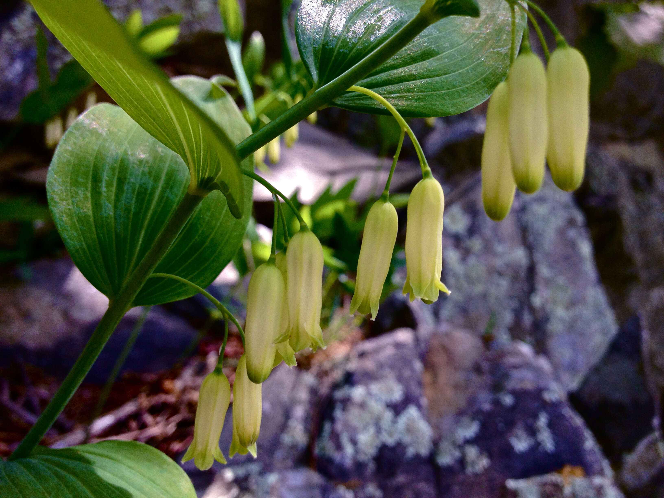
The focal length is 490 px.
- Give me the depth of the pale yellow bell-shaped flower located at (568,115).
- 6.3 centimetres
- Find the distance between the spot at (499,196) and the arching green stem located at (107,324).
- 6.6 centimetres
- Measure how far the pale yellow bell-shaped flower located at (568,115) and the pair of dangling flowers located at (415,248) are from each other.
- 2.8 centimetres
